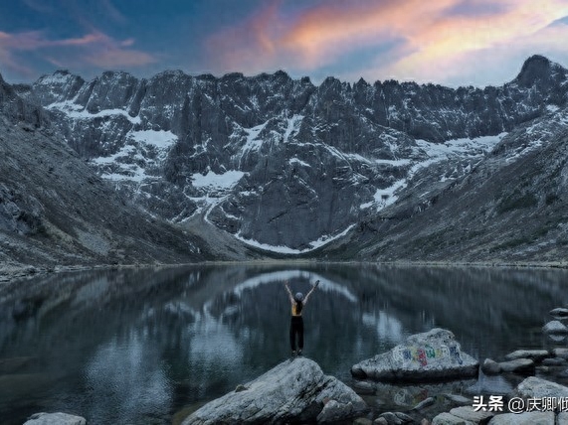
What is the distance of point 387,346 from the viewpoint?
3261cm

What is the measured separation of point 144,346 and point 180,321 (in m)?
12.1

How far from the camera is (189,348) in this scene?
109ft

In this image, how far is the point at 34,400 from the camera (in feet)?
67.8

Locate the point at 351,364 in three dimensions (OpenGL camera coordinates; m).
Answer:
(4.01, -9.06, -27.62)

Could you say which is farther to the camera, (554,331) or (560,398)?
(554,331)

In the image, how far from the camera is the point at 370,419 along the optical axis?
18.6 meters

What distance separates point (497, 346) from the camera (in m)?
31.4

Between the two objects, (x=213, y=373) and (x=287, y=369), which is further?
(x=213, y=373)

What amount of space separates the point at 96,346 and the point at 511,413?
2699 cm

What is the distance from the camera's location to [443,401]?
2043 cm

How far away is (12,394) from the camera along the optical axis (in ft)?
70.0

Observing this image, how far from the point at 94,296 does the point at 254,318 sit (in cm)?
2684

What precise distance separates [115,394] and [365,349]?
1678 cm

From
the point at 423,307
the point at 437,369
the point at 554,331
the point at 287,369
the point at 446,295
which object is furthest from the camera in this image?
the point at 446,295

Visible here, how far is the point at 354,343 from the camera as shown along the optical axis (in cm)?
3424

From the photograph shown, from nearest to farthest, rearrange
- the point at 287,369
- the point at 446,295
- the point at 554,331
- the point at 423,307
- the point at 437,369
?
the point at 287,369 < the point at 437,369 < the point at 554,331 < the point at 423,307 < the point at 446,295

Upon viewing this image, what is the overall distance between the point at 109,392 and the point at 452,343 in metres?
18.3

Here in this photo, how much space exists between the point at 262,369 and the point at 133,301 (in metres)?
37.4

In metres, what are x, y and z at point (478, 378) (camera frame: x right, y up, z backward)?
(10.08, -8.63, -24.09)

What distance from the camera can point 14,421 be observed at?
1807cm

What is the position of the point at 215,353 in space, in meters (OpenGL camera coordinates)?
(-4.63, -9.51, -31.44)

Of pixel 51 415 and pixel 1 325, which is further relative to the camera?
pixel 1 325
